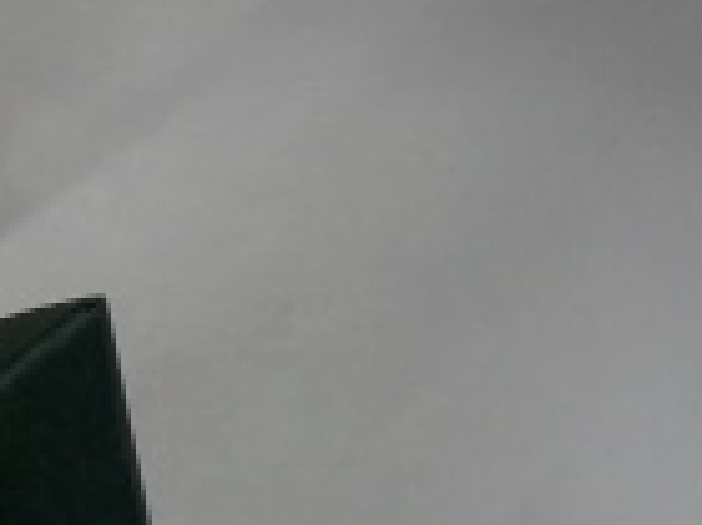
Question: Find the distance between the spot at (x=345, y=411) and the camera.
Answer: 15.9cm

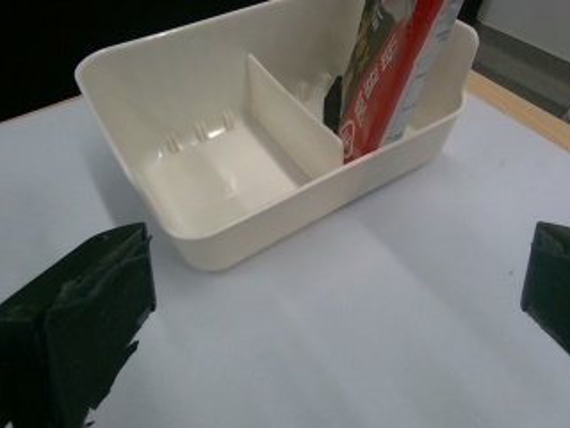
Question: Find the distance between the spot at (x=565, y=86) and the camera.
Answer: 138.1cm

